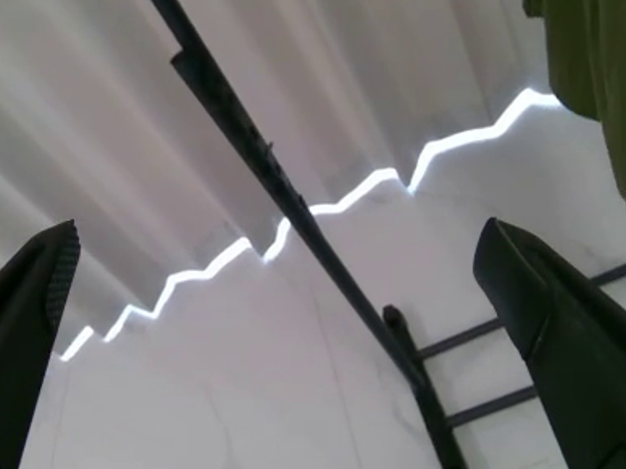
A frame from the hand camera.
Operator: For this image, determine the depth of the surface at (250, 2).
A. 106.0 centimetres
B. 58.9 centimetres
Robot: A
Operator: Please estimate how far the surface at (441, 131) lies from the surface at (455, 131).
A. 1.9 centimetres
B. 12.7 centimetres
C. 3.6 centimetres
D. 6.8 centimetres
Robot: C
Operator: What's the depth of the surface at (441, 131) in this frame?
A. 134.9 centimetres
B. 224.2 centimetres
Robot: A
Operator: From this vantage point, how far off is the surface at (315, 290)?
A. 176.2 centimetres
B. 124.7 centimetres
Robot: B
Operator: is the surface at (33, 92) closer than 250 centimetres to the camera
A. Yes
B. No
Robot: A
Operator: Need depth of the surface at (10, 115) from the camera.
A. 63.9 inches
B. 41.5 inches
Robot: B
